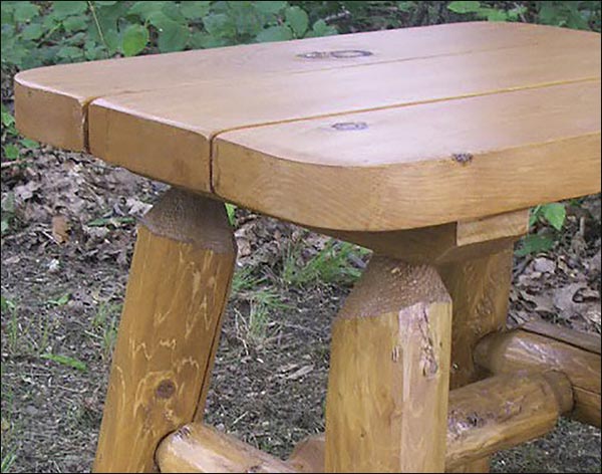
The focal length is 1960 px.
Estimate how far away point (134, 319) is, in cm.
199.9
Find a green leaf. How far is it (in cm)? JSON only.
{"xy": [65, 361], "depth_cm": 256.3}
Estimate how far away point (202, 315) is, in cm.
200.7
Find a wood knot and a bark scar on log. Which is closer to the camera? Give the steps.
Wood knot: at (335, 54), depth ≈ 207.1 cm
Bark scar on log: at (426, 345), depth ≈ 174.0 cm
Depths: 174.0 < 207.1
Answer: bark scar on log
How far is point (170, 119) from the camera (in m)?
1.730
